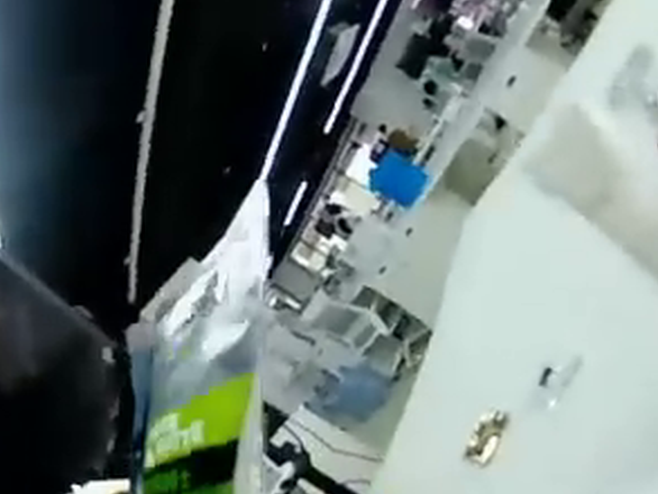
**For my depth test, please say which of pixel (x=104, y=77) and pixel (x=266, y=12) is the farther object.**
I'd go with pixel (x=266, y=12).

**For my depth test, please say which of pixel (x=156, y=167) and pixel (x=21, y=194) is the farther object.**
I'd go with pixel (x=156, y=167).

**For my depth test, please say which of pixel (x=517, y=106) and pixel (x=414, y=281) is the farther object.**
I'd go with pixel (x=414, y=281).

